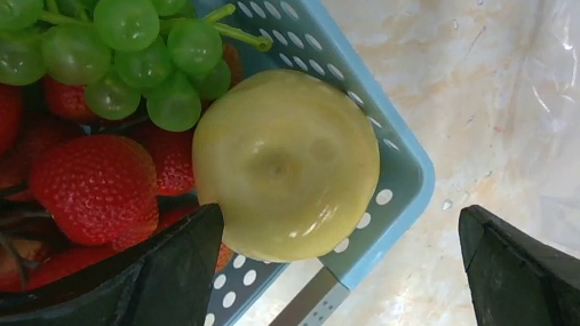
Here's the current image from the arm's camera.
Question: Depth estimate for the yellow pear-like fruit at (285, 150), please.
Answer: roughly 146 millimetres

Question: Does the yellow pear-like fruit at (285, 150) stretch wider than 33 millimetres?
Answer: yes

